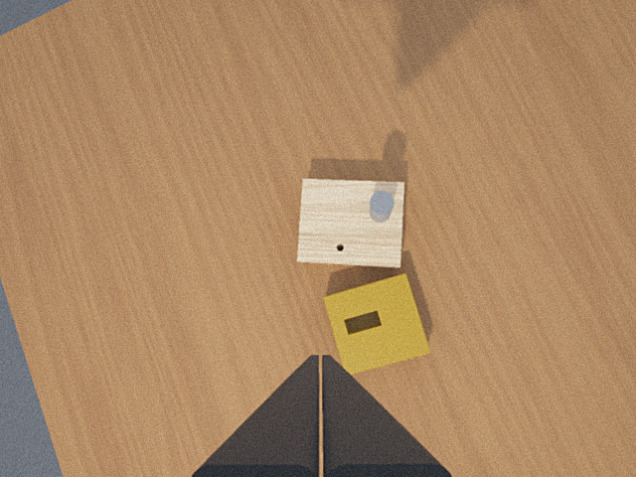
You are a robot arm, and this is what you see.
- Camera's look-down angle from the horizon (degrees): 82°
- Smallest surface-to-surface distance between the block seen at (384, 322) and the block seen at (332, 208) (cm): 0.6 cm
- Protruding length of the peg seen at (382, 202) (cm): 4.2 cm
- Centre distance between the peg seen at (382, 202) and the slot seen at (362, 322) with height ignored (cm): 8.8 cm
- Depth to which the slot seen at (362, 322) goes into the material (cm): 1.9 cm
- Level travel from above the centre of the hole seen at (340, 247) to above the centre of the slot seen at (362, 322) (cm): 6.1 cm
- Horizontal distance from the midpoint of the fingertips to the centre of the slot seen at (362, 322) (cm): 1.4 cm
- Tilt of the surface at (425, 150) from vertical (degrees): 90°
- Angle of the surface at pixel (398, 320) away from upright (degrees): 90°
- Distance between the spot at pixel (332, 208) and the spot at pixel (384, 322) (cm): 9.9 cm
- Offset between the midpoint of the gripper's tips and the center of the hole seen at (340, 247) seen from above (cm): 6.0 cm
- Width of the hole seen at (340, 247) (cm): 0.6 cm
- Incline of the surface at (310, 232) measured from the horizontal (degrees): 0°
